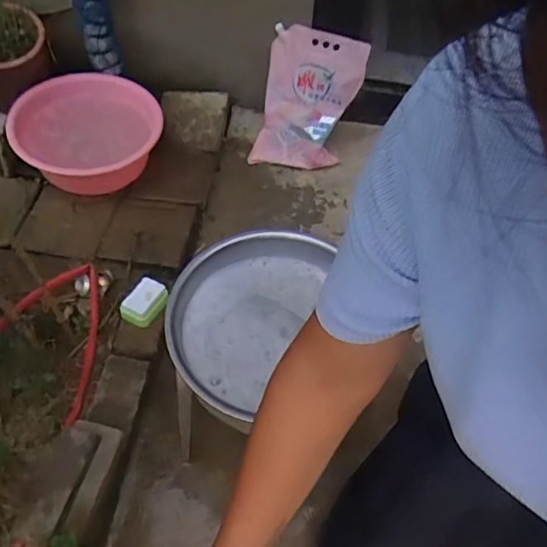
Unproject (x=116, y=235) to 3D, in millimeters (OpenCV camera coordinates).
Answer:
(-494, -121, 1675)

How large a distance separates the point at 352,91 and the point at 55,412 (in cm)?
131.9

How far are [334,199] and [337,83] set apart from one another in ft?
1.244

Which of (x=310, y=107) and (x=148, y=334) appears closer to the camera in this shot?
(x=148, y=334)

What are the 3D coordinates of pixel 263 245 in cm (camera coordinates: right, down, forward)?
(-1.8, -5.2, 99.2)

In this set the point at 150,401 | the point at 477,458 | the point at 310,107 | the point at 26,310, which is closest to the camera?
the point at 477,458

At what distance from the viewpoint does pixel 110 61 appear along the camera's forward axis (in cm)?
175.3

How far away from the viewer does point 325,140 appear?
5.927 ft

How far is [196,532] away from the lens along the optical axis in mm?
1172

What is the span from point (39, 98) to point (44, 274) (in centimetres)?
57.4

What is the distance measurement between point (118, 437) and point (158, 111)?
1107 mm

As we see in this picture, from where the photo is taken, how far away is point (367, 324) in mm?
367

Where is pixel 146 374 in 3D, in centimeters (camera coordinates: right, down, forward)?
(-30.3, 24.2, 127.0)

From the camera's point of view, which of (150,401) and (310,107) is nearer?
(150,401)

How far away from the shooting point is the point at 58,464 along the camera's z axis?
119.2cm

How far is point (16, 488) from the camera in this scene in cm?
111.6

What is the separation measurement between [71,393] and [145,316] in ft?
0.815

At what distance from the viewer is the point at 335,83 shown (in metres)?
1.732

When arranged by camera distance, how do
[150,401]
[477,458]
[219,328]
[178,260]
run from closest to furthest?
[477,458], [219,328], [150,401], [178,260]

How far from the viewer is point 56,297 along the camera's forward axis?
142.9 cm

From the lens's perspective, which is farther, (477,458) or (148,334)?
(148,334)

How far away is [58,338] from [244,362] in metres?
0.668

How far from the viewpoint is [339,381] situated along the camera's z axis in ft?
1.411
